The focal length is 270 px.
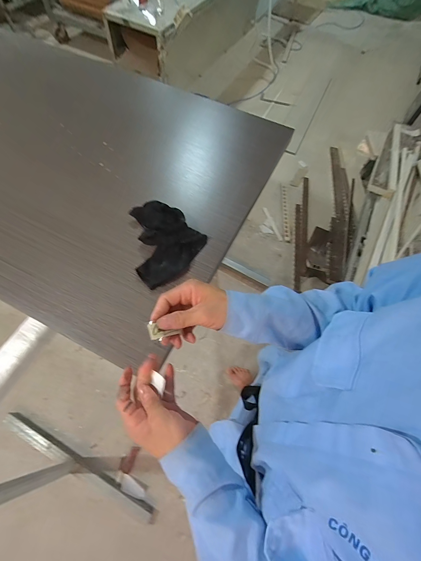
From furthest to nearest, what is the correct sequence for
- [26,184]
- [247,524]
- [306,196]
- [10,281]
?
[306,196] > [26,184] > [10,281] > [247,524]

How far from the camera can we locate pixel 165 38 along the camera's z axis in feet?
4.738

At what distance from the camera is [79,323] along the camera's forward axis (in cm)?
49.8

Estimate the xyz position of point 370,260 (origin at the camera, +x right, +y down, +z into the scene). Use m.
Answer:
(0.917, -0.112, 1.520)

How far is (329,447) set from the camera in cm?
25.8

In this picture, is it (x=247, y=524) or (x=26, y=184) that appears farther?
(x=26, y=184)

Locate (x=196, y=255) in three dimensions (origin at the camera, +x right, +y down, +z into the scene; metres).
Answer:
(-0.030, -0.055, 0.581)

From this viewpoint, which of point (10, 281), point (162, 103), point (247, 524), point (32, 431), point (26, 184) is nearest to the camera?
point (247, 524)

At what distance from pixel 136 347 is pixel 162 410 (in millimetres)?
162

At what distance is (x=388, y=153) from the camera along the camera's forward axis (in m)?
1.731

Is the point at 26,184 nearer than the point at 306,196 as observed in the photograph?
Yes

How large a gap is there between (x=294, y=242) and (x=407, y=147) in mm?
1026

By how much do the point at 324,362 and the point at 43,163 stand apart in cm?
80.0

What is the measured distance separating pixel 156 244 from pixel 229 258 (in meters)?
1.094

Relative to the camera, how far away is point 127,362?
475mm

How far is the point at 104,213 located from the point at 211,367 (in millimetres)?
1013

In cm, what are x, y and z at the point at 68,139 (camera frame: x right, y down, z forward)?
(-39.9, -39.7, 74.7)

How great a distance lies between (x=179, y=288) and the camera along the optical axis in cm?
36.9

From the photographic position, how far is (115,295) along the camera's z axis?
532 millimetres

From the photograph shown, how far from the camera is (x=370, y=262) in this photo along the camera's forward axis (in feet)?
4.968

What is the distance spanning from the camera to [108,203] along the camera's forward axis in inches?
25.05

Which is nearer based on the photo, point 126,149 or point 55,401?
point 126,149

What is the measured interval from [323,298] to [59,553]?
4.785 ft
